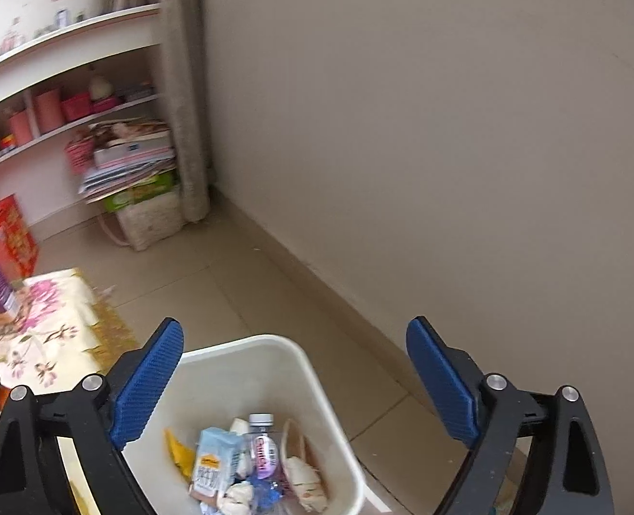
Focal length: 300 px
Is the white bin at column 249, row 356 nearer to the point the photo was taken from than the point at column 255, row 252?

Yes.

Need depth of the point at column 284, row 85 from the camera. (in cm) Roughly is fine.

50 centimeters.

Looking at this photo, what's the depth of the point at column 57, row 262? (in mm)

805 millimeters.

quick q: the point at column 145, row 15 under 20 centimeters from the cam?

No.

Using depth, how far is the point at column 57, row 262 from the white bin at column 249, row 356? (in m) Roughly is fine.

1.02 meters.

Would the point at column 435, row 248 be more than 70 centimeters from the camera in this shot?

No.

